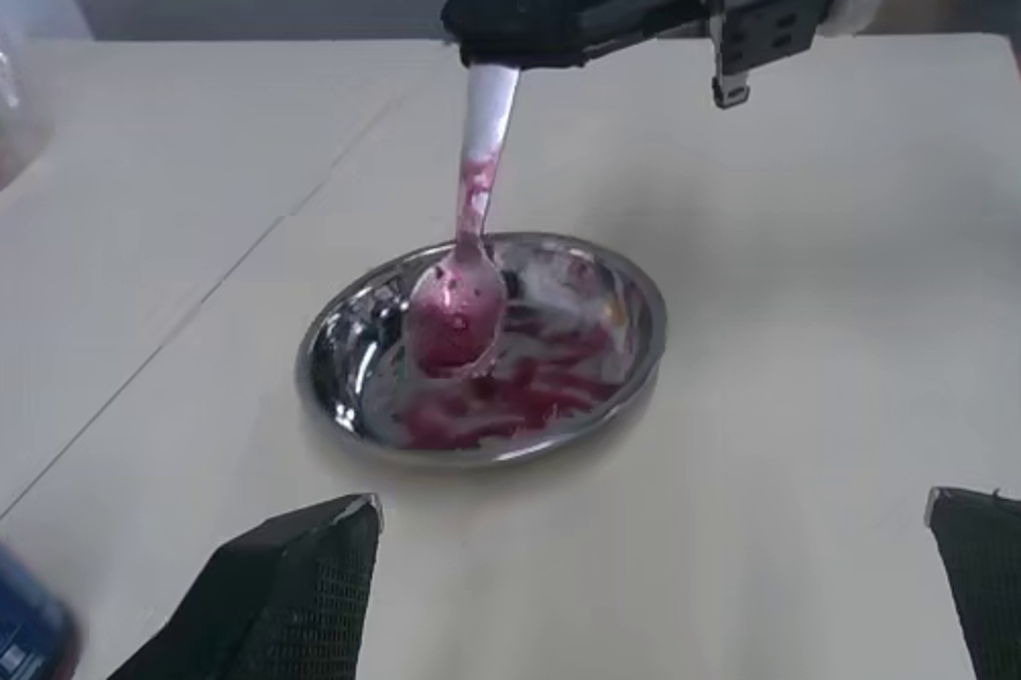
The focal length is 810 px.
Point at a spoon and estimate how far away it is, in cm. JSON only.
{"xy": [458, 296], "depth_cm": 23.9}
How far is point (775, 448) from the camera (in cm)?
27.8
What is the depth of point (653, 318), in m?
0.300
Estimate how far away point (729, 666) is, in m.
0.220
